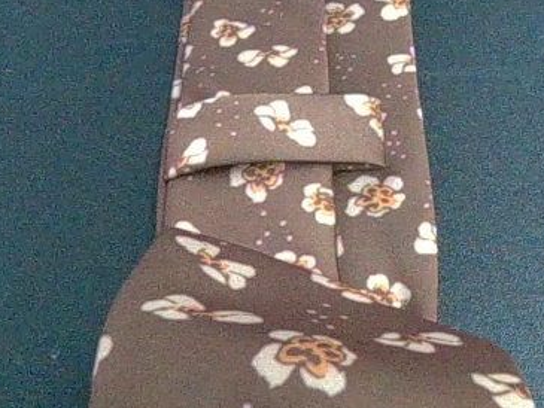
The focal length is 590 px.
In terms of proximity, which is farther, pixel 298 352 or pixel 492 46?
pixel 492 46

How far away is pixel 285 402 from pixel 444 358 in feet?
0.070

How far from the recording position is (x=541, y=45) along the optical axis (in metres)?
0.130

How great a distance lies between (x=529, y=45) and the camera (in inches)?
5.13

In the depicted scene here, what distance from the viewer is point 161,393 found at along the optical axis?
0.225 ft

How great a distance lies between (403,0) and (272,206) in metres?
0.063

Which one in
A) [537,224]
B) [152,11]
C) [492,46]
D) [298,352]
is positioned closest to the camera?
[298,352]

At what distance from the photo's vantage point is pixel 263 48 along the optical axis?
0.433ft

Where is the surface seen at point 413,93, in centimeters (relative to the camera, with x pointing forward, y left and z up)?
(12.5, -3.0, 2.4)

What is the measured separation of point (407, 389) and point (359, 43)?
0.091 meters

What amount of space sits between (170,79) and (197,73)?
1.1cm

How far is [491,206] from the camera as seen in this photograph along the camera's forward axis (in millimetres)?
113

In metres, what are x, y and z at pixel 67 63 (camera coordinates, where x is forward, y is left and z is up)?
(0.148, 0.050, 0.035)

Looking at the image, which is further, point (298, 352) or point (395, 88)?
point (395, 88)

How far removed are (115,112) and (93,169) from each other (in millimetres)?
15

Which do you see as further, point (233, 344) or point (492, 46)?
point (492, 46)

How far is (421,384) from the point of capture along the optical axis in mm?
64

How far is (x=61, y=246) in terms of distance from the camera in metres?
0.123

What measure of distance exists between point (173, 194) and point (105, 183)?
0.021 meters

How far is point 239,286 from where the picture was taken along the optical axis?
0.301ft

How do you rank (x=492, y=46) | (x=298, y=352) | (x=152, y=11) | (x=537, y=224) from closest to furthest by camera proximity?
(x=298, y=352), (x=537, y=224), (x=492, y=46), (x=152, y=11)

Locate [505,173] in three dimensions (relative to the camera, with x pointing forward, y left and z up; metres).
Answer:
(0.116, -0.047, 0.006)

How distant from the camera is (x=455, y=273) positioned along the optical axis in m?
0.107
